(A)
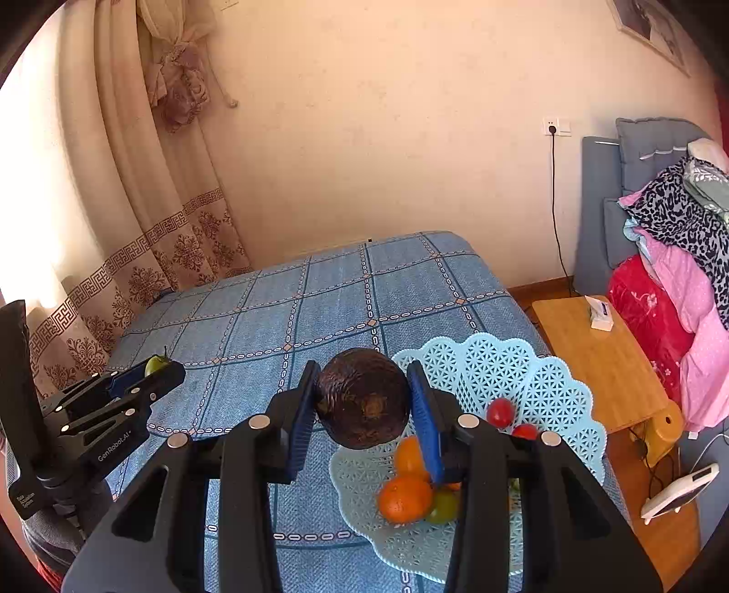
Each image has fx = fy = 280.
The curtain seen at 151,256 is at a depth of 65cm.
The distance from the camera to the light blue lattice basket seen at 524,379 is 23cm.
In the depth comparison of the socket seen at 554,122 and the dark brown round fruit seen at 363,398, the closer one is the dark brown round fruit.
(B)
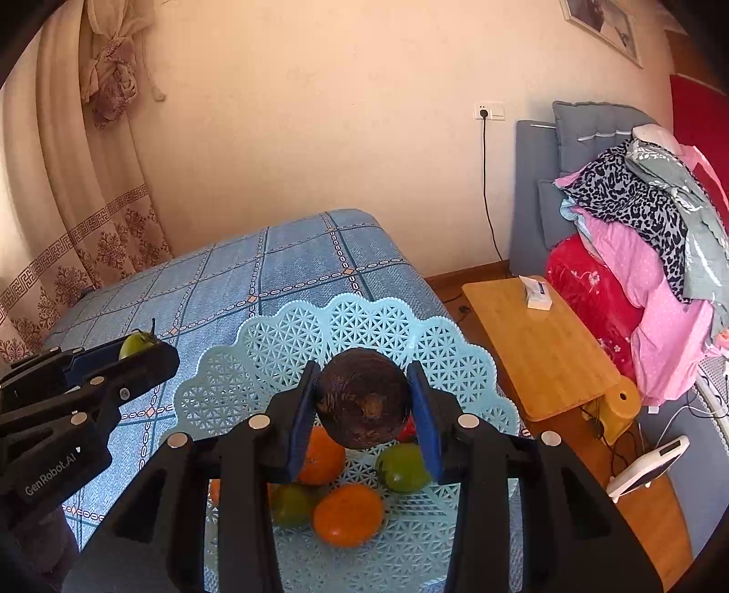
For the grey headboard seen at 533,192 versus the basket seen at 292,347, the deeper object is the grey headboard.
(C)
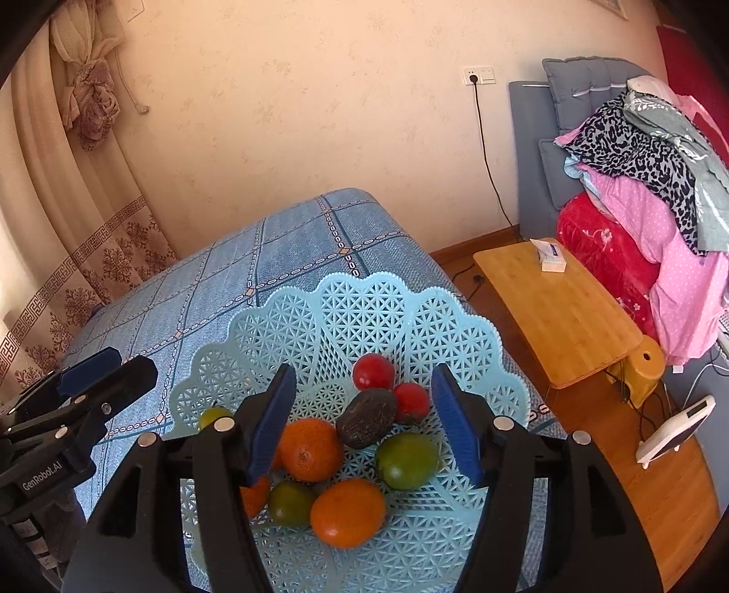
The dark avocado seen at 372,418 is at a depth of 14cm.
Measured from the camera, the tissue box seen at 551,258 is 78cm away.
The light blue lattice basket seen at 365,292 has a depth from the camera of 21cm.
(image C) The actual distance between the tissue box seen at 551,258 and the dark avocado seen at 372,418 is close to 92cm.
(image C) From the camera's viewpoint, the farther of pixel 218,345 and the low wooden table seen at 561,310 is the low wooden table seen at 561,310.
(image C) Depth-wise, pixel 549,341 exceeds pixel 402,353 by 43cm.
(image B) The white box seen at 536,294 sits 85cm from the camera.
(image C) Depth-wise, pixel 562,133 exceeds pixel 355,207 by 46cm.
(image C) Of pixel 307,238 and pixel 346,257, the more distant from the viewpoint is pixel 307,238.
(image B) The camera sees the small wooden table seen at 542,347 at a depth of 72cm.
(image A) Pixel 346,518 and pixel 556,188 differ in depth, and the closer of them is pixel 346,518.
